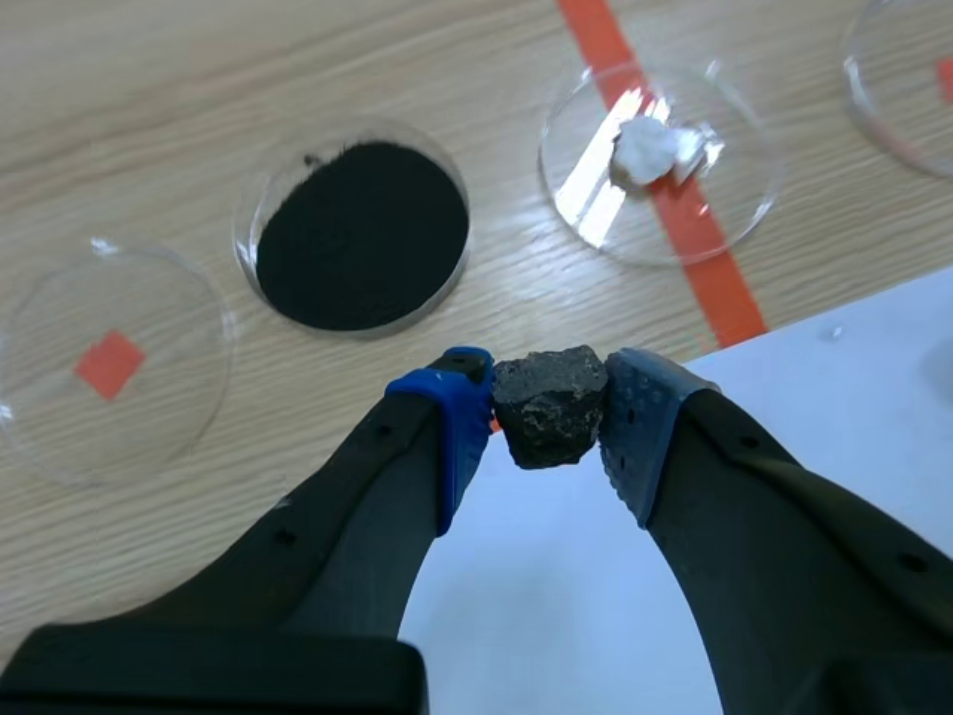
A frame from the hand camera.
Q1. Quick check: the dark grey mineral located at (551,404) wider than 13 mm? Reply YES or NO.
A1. YES.

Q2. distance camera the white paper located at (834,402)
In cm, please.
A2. 21.0 cm.

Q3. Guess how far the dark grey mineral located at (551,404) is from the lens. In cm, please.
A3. 12.7 cm.

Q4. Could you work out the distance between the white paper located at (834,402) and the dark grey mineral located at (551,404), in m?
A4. 0.141 m.

